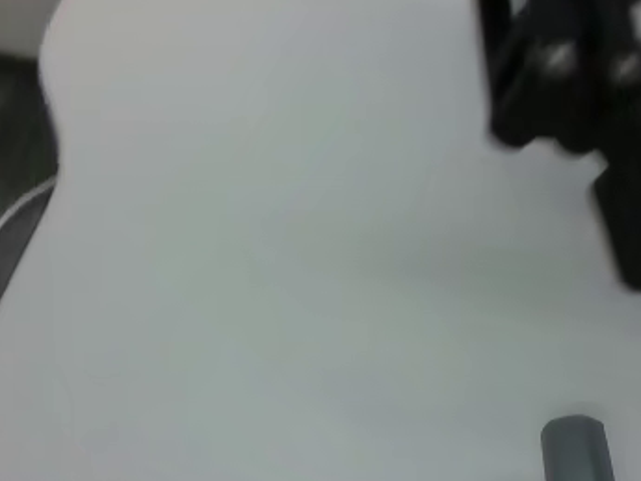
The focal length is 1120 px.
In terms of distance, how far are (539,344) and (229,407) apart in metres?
0.073

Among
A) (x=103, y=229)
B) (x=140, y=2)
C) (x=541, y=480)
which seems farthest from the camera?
(x=140, y=2)

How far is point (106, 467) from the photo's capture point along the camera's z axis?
23.9 cm

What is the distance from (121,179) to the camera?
0.291 meters

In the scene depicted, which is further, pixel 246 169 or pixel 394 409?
pixel 246 169

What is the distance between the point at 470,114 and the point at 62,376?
0.421 feet

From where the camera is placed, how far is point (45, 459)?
0.241m

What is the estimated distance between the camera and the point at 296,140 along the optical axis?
29.9cm

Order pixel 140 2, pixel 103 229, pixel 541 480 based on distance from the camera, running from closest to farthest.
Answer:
pixel 541 480, pixel 103 229, pixel 140 2

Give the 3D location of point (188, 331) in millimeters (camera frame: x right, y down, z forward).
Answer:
(-31, 21, 261)

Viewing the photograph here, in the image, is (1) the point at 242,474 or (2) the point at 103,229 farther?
(2) the point at 103,229

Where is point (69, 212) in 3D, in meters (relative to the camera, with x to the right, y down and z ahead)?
(-0.062, -0.007, 0.284)

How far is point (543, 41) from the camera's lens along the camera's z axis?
0.590ft

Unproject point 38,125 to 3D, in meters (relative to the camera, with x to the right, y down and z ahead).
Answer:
(-0.336, -0.136, 1.374)

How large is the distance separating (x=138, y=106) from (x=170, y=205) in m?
0.036

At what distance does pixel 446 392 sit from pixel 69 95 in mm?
134

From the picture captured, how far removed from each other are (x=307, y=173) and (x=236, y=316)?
0.047m

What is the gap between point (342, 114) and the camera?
1.000ft

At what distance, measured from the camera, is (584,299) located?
0.266m

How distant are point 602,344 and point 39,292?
0.435ft

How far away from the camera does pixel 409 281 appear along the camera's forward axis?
27.0 cm

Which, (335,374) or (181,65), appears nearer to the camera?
(335,374)

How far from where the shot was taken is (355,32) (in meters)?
0.325
